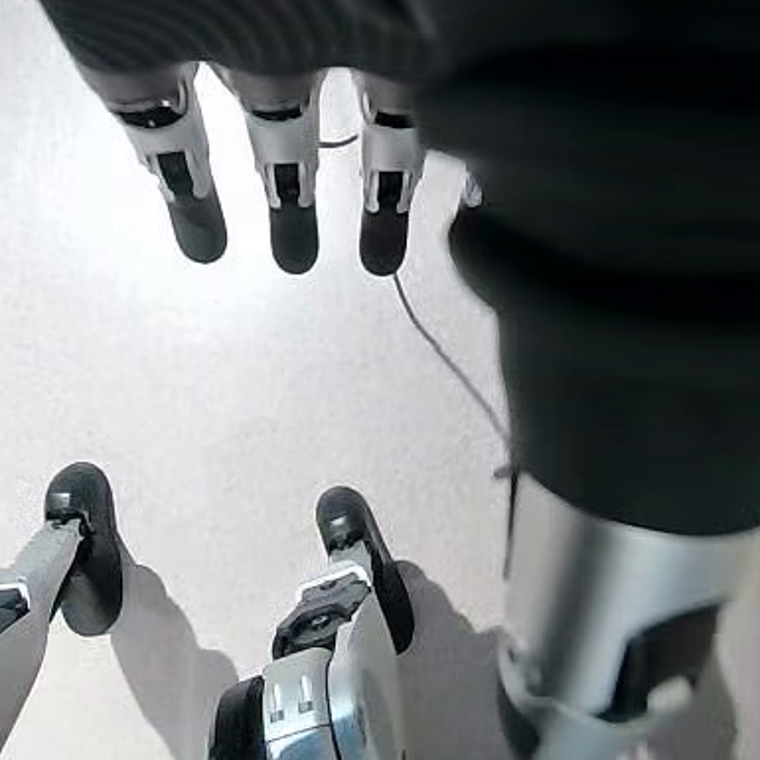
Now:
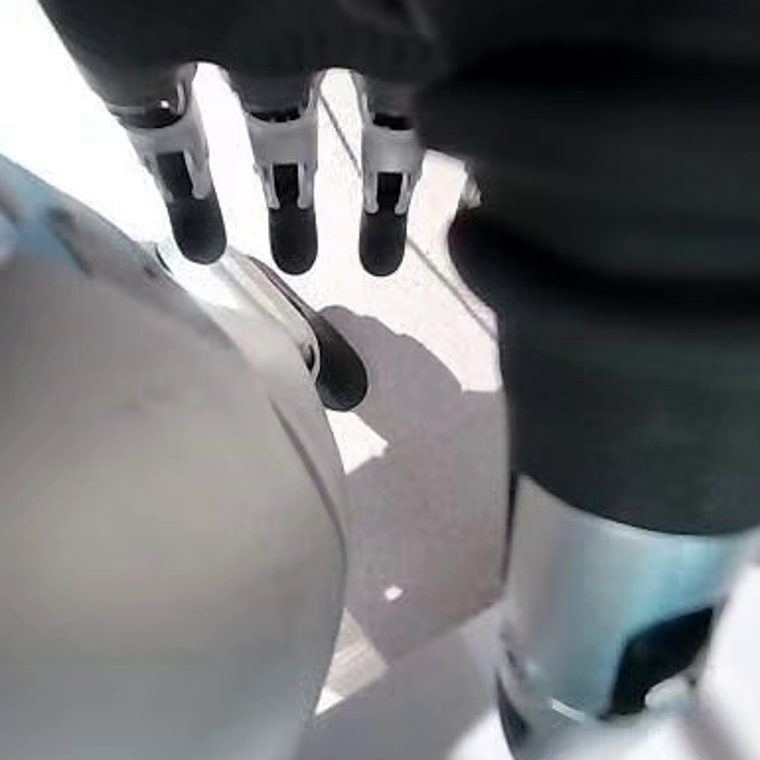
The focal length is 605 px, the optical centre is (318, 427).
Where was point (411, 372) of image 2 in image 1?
[457, 642]
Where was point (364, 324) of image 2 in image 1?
[430, 583]
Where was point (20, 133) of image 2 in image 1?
[209, 320]
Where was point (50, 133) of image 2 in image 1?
[233, 329]
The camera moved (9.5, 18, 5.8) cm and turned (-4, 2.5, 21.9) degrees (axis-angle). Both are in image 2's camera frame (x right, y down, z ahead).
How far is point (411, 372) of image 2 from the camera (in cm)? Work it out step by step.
Same point in image 1: (457, 642)
Lens distortion: small
With the camera's turn undone = (457, 642) rotated by (4, -2.5, -21.9) degrees = (488, 535)
Shift in y = 535 - 372 = 163 px
Pixels from centre = 535 - 427 = 108 px
Depth = (focal length × move down - pixels from centre × move ahead) / shift = (605 × 18 - 108 × 5.8) / 163 = (10890 - 626.4) / 163 = 10263.6 / 163 = 63.0 cm
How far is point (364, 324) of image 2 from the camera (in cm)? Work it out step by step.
Same point in image 1: (430, 583)
Lens distortion: small
With the camera's turn undone = (430, 583) rotated by (4, -2.5, -21.9) degrees = (443, 492)
Shift in y = 492 - 324 = 168 px
Pixels from centre = 492 - 427 = 65 px
Depth = (focal length × move down - pixels from centre × move ahead) / shift = (605 × 18 - 65 × 5.8) / 168 = (10890 - 377) / 168 = 10513 / 168 = 62.6 cm
